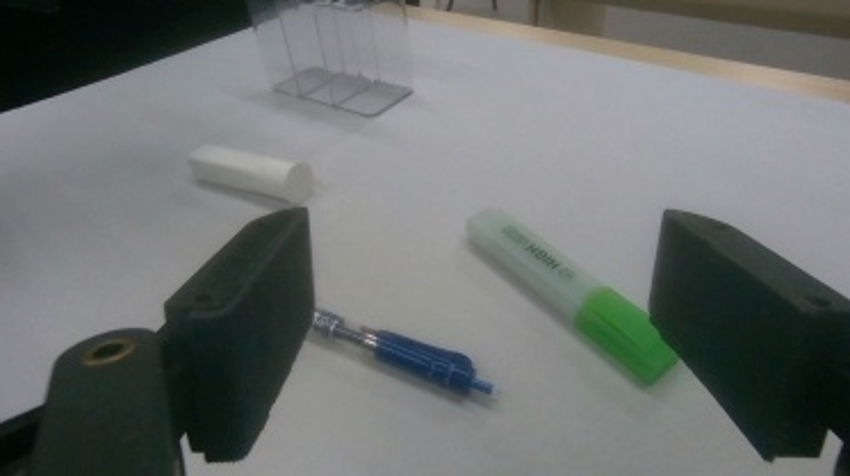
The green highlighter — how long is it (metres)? About 0.118 m.
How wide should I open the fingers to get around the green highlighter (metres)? About 0.021 m.
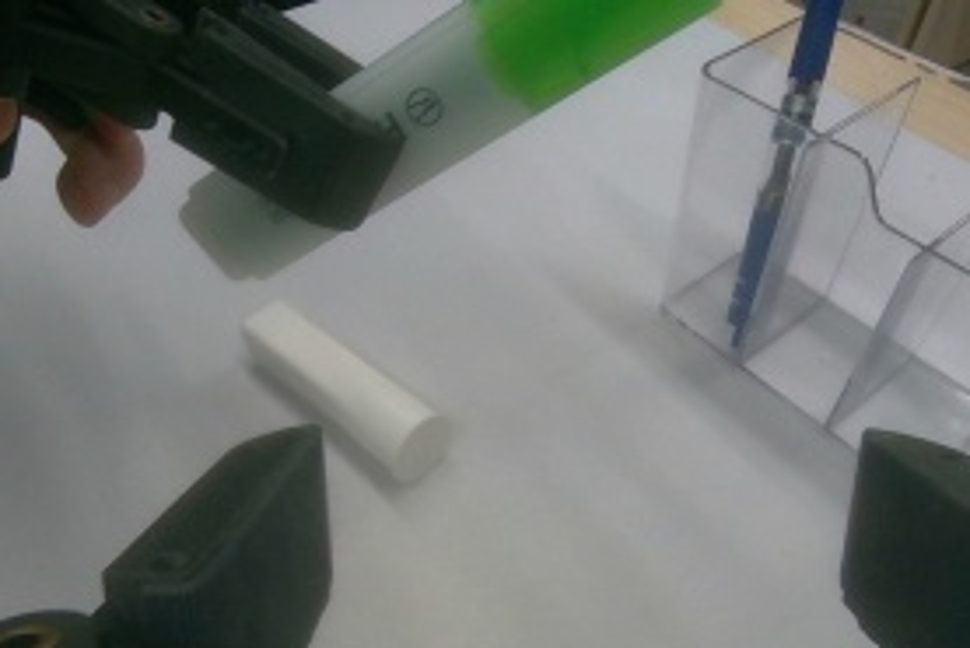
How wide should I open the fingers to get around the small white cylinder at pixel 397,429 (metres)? About 0.021 m.
